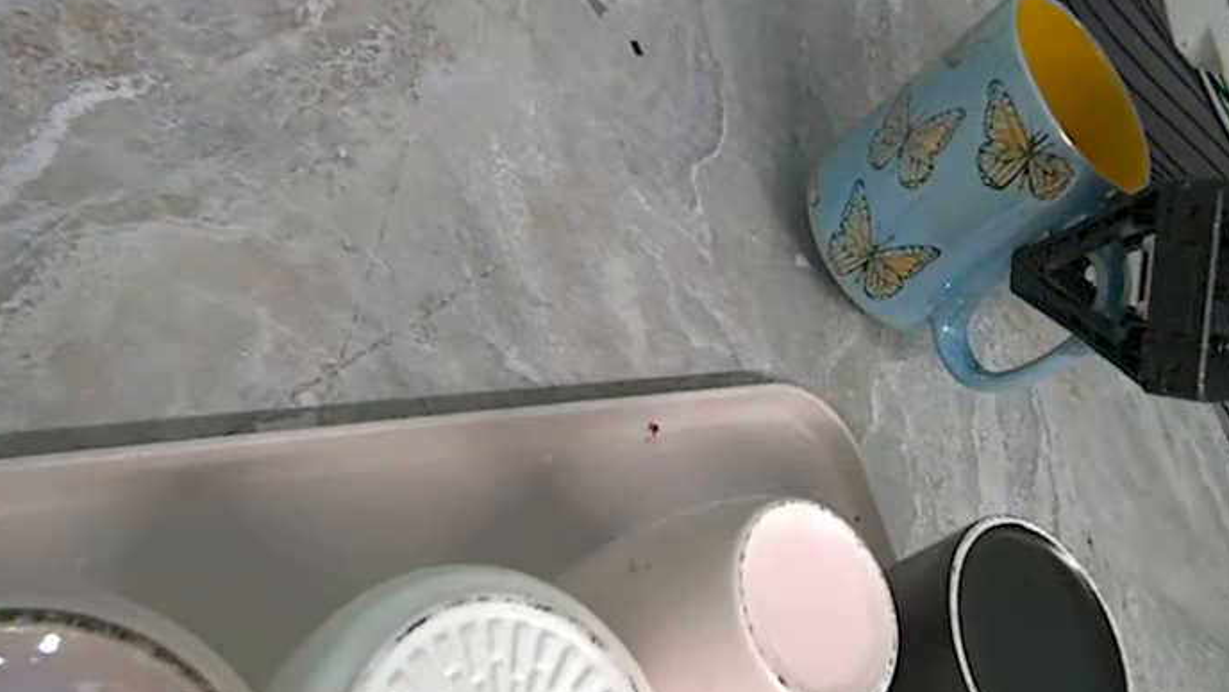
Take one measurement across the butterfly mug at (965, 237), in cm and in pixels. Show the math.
Physical size ~ 13.6 cm
Endpoints: (871, 317), (1129, 99)
Apparent size = sqrt((1129 - 871)**2 + (317 - 99)**2) = 338 px
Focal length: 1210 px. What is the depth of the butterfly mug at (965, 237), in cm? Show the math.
Distance = focal length * physical size / apparent size = 1210 * 13.6 / 338 = 48.7 cm
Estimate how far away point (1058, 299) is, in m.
0.447
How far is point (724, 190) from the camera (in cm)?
50.9
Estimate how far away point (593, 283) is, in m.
0.439
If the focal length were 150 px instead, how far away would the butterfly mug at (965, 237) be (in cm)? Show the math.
Distance = focal length * physical size / apparent size = 150 * 13.6 / 338 = 6.0 cm
